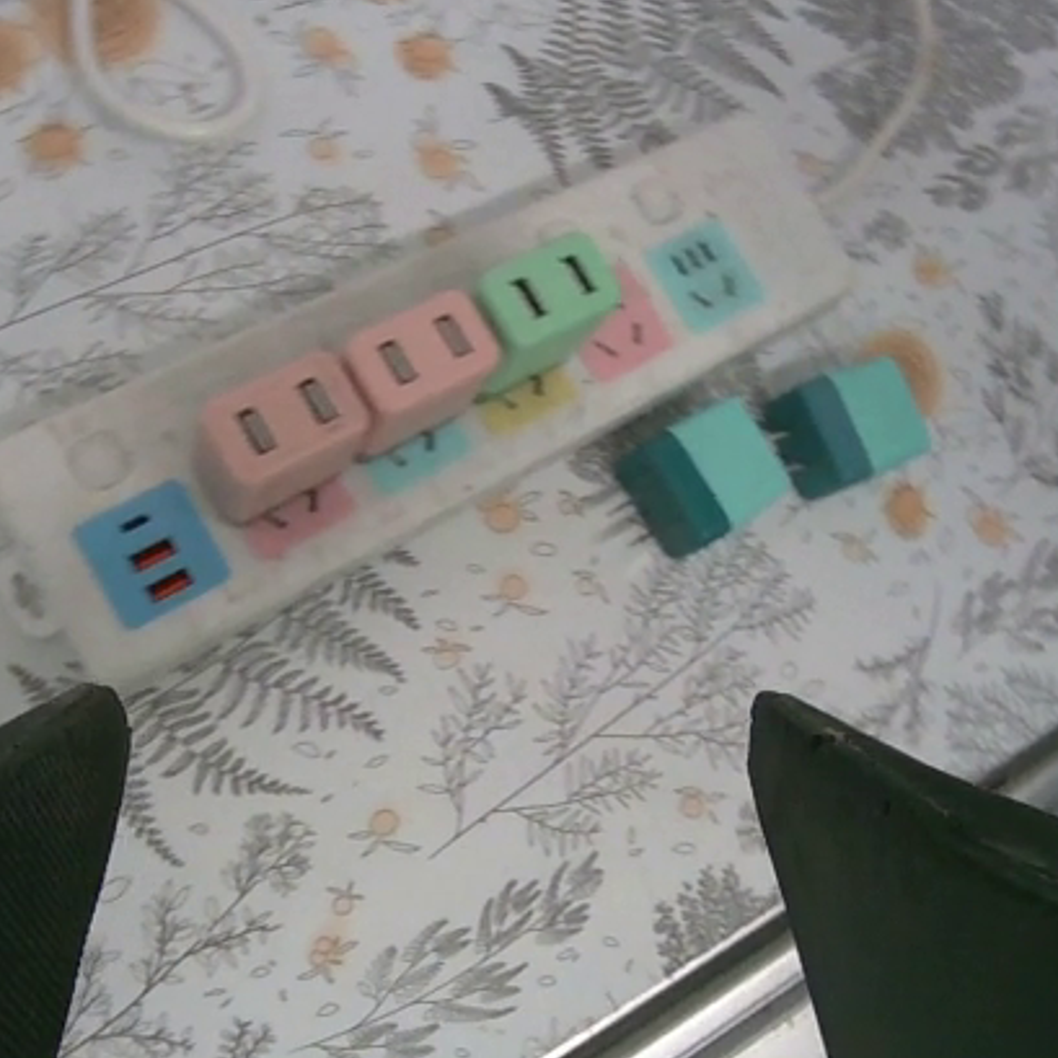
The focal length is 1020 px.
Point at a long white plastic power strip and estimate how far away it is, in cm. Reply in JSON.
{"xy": [34, 477], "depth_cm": 28.4}
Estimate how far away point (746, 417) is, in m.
0.350
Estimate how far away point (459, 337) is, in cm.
27.6
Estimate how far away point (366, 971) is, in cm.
31.1
